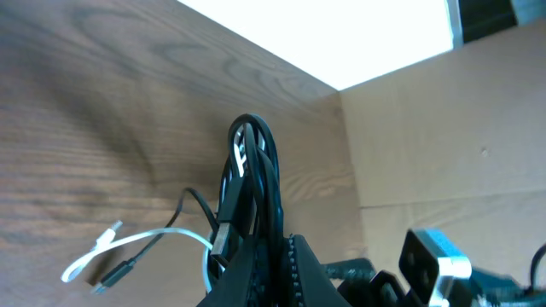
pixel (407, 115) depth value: 0.840 metres
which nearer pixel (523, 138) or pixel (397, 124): pixel (523, 138)
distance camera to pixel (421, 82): 0.821 metres
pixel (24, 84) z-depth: 0.268 metres
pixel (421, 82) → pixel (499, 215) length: 0.413 metres
